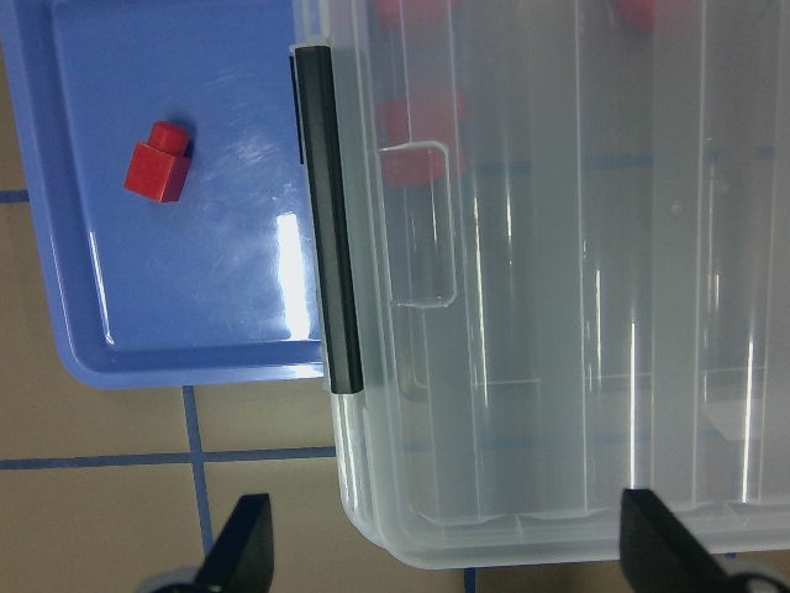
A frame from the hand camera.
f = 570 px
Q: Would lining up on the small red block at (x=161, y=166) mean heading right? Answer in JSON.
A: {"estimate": false}
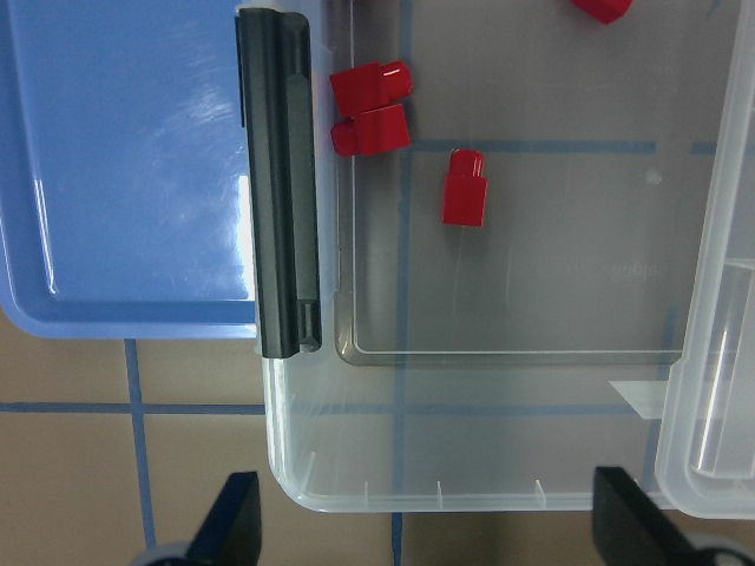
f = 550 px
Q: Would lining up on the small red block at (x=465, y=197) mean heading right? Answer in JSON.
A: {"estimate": true}
